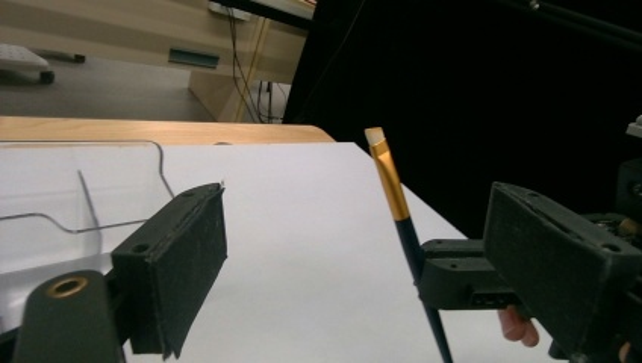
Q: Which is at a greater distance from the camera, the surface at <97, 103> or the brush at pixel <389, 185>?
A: surface at <97, 103>
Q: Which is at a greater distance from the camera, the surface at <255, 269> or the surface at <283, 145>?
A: surface at <283, 145>
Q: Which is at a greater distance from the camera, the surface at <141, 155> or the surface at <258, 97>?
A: surface at <258, 97>
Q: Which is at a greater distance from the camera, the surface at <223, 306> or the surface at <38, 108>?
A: surface at <38, 108>
